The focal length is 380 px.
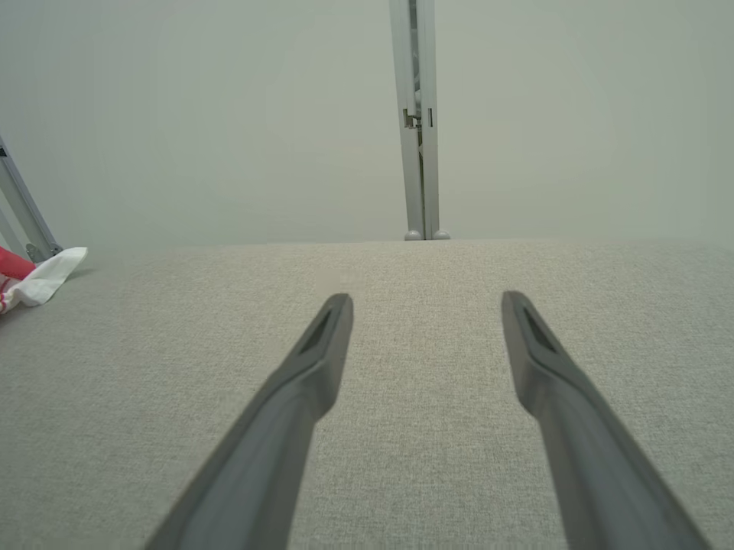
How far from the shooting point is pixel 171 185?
945 millimetres

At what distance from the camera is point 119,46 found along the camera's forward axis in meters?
0.811

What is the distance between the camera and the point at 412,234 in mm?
877

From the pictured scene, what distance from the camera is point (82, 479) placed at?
258mm

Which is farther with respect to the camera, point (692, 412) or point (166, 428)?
point (166, 428)

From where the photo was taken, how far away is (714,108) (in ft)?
1.998

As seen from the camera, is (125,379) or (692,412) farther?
(125,379)

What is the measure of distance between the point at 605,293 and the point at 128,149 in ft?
3.333

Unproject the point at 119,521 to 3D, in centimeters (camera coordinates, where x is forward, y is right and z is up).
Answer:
(23.2, -14.4, -14.4)

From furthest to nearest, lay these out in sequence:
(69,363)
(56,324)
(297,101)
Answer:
(297,101)
(56,324)
(69,363)

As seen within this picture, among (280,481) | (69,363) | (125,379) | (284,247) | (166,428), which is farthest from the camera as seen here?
(284,247)

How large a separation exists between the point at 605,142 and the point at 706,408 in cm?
62.9

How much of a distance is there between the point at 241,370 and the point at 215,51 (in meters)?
0.725

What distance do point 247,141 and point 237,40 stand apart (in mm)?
194

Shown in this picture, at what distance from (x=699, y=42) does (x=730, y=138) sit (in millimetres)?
193

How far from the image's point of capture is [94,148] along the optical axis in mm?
939

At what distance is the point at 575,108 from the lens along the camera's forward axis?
0.670 metres

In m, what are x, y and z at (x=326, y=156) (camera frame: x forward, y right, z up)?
(0.833, -0.084, 0.256)

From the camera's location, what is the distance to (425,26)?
673mm

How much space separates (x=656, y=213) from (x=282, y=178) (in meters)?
0.817

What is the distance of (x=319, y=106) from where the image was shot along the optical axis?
0.785 m

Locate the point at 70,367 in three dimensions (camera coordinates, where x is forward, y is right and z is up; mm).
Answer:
(355, -258, -81)

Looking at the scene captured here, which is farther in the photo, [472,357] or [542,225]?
[542,225]
